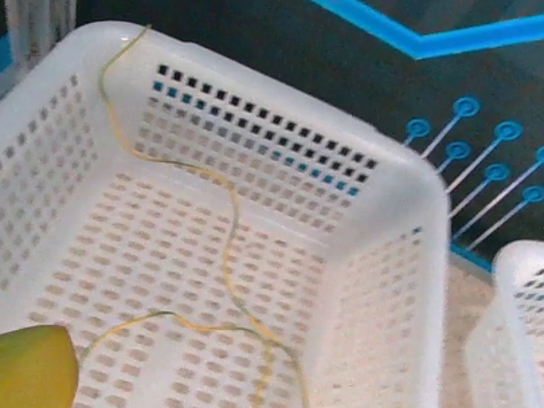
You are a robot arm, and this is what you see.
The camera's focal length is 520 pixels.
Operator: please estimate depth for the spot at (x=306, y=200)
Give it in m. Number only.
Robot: 0.395
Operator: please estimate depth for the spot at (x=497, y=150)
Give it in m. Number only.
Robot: 0.392
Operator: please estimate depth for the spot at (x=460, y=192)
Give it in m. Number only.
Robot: 0.437
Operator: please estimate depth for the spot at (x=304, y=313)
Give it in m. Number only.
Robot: 0.376
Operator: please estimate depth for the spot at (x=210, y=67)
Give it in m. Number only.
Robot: 0.343
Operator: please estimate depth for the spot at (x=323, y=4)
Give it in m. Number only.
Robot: 0.360
